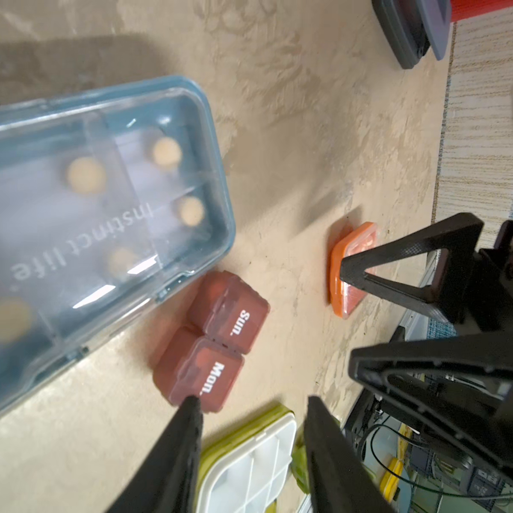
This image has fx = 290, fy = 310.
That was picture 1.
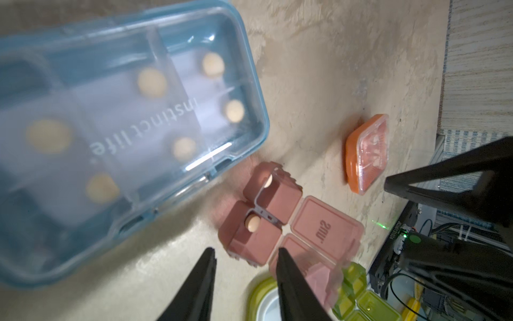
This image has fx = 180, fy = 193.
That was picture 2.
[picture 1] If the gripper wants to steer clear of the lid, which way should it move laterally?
right
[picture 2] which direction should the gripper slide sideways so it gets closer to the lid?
right
